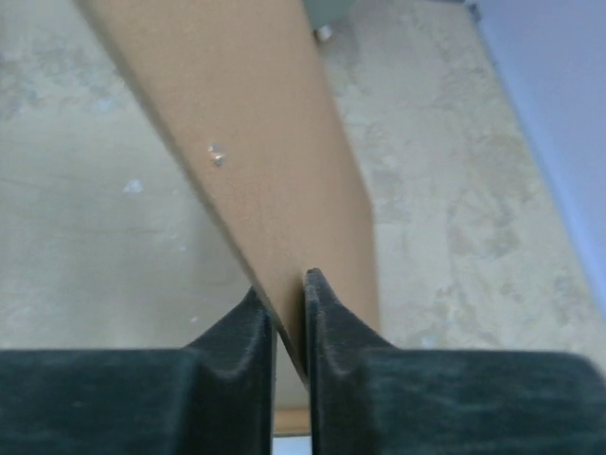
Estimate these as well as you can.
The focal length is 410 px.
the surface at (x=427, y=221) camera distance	486 mm
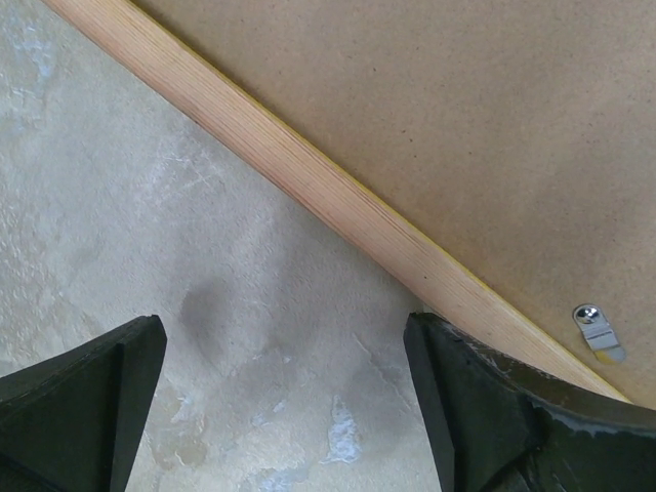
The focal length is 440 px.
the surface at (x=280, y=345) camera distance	159 mm
